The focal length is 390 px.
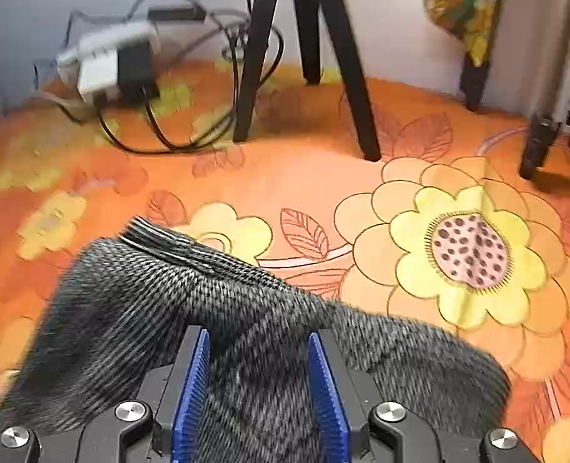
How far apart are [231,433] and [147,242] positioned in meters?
0.09

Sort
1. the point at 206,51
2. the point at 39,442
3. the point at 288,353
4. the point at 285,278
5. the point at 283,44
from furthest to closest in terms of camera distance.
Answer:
the point at 206,51 > the point at 283,44 > the point at 285,278 > the point at 288,353 > the point at 39,442

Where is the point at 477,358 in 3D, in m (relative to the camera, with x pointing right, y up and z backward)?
(0.066, -0.042, -0.114)

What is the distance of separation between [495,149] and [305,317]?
0.24 m

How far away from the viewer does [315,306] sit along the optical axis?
0.424ft

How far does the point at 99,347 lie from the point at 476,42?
31.7 cm

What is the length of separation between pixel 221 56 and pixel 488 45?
290 mm

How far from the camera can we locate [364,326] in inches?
4.97

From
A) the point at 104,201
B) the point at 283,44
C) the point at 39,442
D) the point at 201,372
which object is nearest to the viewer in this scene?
the point at 39,442

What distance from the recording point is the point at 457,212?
23.3cm

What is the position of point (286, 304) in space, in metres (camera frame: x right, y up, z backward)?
(0.001, -0.024, -0.128)

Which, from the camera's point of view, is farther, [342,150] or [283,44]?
[283,44]

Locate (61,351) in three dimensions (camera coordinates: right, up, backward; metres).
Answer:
(-0.088, -0.048, -0.129)

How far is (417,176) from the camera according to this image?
0.841ft

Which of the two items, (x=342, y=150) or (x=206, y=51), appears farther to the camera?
(x=206, y=51)

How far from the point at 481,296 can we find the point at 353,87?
0.15 metres

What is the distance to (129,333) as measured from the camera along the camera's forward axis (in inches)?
4.98

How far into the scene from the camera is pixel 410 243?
0.22 metres

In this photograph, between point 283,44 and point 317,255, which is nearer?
point 317,255

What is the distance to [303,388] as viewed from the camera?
0.396 ft

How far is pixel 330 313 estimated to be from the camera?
0.13 meters

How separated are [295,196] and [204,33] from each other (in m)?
0.25

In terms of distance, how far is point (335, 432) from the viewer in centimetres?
7.7
